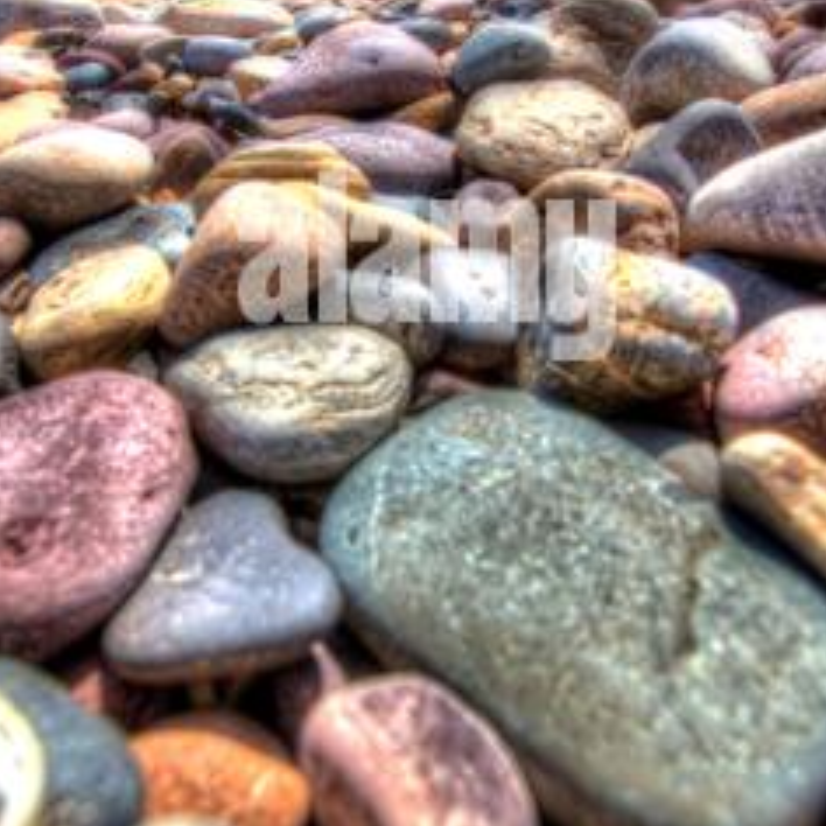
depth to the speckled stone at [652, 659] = 31.9 cm
